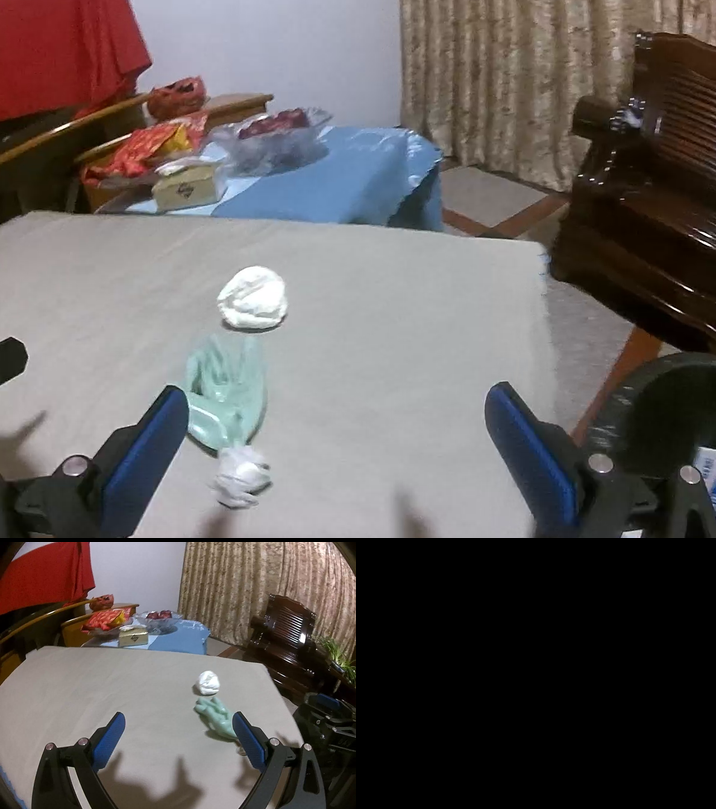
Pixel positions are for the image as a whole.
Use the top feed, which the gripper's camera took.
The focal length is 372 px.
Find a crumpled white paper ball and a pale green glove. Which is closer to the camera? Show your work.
Crumpled white paper ball: pixel (253, 298), depth ≈ 32.3 cm
Pale green glove: pixel (226, 390), depth ≈ 25.2 cm
Compare the depths: 25.2 < 32.3
Closer: pale green glove
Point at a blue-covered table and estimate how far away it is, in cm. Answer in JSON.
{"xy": [330, 183], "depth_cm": 63.2}
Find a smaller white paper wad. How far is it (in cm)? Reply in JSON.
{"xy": [241, 476], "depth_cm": 19.1}
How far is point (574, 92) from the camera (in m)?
1.438
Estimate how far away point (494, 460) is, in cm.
20.8
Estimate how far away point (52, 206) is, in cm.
118.3
